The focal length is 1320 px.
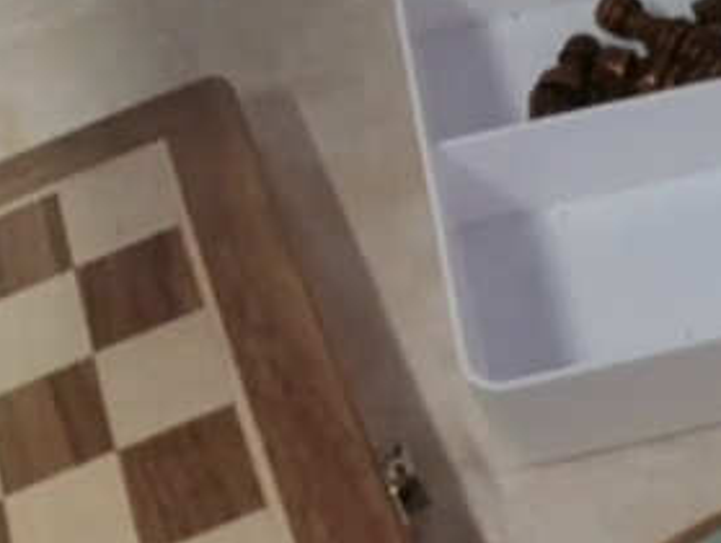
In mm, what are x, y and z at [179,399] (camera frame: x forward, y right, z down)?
(312, -43, 30)

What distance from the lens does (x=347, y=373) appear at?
0.34 meters

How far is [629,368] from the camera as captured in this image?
28.0cm

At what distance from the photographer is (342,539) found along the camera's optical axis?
0.913 feet

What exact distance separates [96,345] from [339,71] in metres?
0.13

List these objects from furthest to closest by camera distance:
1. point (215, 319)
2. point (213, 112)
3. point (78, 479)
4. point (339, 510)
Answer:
point (213, 112)
point (215, 319)
point (78, 479)
point (339, 510)

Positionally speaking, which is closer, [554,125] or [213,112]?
[554,125]

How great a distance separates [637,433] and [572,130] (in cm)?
8.5

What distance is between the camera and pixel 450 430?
1.042ft

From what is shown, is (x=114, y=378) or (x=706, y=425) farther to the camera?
(x=114, y=378)

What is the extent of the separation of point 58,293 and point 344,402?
90 millimetres

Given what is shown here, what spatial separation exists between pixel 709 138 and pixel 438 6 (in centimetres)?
10.5

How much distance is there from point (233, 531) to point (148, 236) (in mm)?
95

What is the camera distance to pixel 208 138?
1.202 feet

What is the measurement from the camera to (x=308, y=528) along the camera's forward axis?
0.925ft

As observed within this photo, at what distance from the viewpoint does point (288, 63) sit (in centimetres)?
41.7

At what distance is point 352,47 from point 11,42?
128 millimetres

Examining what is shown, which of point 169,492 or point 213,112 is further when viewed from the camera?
point 213,112

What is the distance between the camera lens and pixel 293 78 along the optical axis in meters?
0.41

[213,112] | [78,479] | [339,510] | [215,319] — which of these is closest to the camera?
[339,510]

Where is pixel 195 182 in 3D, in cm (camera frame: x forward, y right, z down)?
(35.6, -4.4, -2.4)

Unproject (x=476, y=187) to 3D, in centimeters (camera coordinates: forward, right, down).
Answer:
(35.0, 3.1, -2.2)

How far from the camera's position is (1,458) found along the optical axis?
31.4 centimetres
